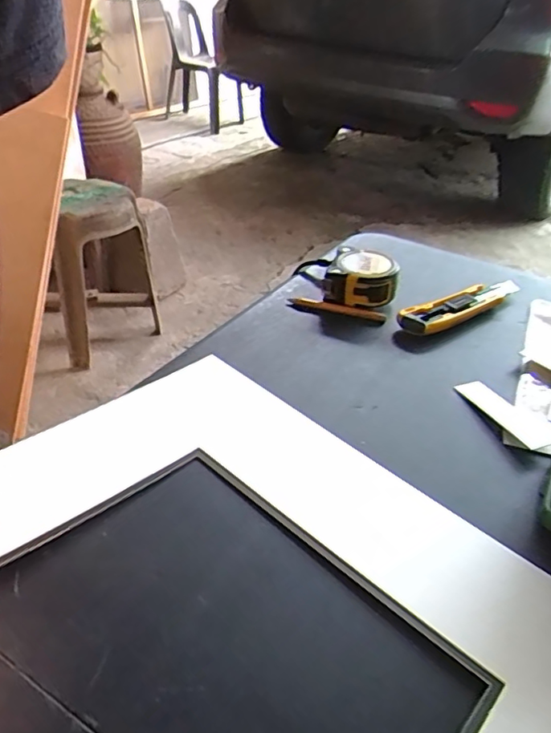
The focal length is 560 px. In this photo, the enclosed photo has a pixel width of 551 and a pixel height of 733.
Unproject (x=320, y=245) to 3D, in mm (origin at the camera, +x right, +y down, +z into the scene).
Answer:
(195, -520, 2418)

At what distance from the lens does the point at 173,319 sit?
190.7cm

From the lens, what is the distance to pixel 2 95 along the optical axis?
25.5 centimetres

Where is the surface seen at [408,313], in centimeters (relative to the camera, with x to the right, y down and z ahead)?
(12.4, -4.9, 52.5)

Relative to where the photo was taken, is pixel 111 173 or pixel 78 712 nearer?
pixel 78 712

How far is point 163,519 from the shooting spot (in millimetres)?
327

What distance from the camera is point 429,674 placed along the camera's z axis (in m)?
0.267

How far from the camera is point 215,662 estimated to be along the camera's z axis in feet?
0.864

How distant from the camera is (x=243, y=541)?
12.62 inches

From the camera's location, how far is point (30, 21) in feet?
0.804

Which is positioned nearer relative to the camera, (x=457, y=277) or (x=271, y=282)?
(x=457, y=277)

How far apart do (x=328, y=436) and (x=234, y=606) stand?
14.3cm

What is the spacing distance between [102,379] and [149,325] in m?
0.290

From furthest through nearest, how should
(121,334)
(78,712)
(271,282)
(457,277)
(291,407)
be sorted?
(271,282), (121,334), (457,277), (291,407), (78,712)

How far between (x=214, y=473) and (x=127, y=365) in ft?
4.540

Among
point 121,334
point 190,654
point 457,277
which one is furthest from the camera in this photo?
point 121,334

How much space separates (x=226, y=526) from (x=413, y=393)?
0.640 feet

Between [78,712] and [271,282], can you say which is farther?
[271,282]

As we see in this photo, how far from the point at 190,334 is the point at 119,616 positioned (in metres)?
1.609

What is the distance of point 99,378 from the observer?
161.8cm

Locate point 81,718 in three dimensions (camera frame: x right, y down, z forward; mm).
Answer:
(-82, 149, 237)

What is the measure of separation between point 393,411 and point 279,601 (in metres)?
0.185

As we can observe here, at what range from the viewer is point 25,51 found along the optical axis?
0.823 feet
